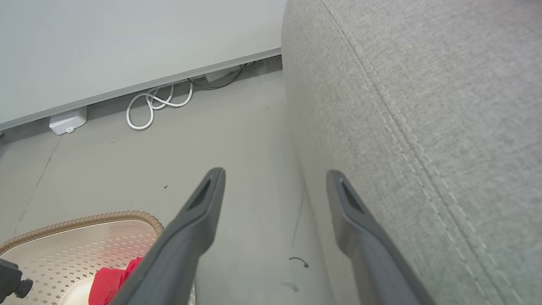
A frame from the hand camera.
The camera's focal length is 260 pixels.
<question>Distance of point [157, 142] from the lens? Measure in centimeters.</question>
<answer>~65.2 centimeters</answer>
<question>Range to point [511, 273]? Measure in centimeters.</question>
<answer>~8.0 centimeters</answer>
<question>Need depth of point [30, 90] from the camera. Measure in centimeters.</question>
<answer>~64.3 centimeters</answer>
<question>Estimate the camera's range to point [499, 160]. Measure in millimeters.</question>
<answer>~98 millimeters</answer>
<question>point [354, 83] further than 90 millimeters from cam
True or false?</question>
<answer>true</answer>
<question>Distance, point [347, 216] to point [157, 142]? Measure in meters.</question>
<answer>~0.654 meters</answer>
